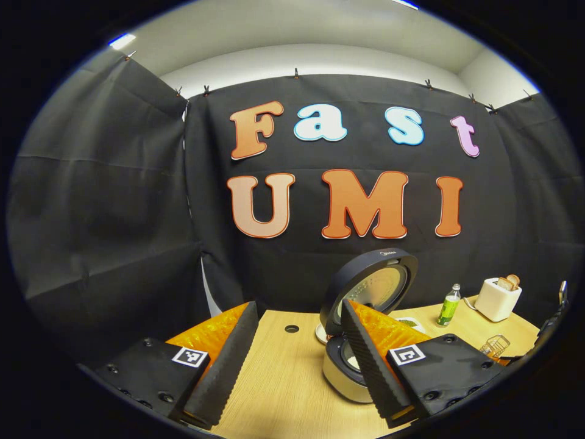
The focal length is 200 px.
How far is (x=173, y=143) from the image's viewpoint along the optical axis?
835 millimetres

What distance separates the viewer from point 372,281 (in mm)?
357

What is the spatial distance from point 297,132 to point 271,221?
0.471 metres

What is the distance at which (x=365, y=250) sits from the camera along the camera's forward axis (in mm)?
770

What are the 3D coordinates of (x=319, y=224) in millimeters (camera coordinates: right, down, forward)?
(113, 24, 802)

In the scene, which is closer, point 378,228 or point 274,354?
point 274,354

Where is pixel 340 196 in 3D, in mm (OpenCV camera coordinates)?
(198, -109, 774)

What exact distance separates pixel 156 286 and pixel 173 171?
2.081ft

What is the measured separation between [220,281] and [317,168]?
834 millimetres

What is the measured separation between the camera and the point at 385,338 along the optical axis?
0.269 feet

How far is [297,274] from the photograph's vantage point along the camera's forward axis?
0.859 meters

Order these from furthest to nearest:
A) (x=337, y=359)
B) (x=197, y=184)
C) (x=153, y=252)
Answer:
1. (x=197, y=184)
2. (x=153, y=252)
3. (x=337, y=359)

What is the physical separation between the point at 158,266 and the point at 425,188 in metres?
1.207

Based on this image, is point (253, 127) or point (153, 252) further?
point (253, 127)

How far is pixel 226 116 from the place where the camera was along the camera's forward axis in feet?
2.859

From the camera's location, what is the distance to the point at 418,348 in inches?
2.26

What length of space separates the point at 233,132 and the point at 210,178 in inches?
11.56

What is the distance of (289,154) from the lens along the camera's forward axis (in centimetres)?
81.3

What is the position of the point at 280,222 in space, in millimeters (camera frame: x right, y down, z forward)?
(-54, 17, 843)

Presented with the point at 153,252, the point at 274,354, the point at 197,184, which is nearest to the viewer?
the point at 274,354

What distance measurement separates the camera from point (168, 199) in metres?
0.790

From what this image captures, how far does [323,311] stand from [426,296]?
719 millimetres
